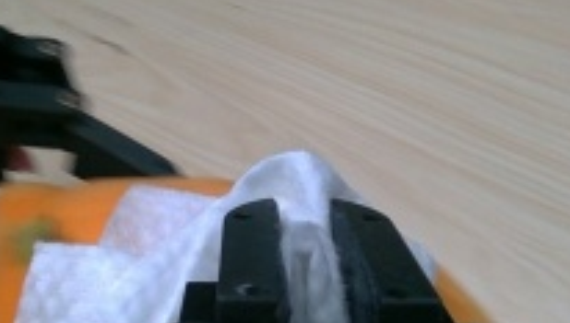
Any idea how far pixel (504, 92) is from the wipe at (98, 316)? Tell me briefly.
About 0.266 m apart.
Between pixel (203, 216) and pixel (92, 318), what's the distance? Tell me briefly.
Best guess: 0.028 m.
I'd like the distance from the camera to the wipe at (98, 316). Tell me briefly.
I'd estimate 0.107 m.
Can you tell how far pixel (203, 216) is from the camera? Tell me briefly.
0.116 m from the camera.
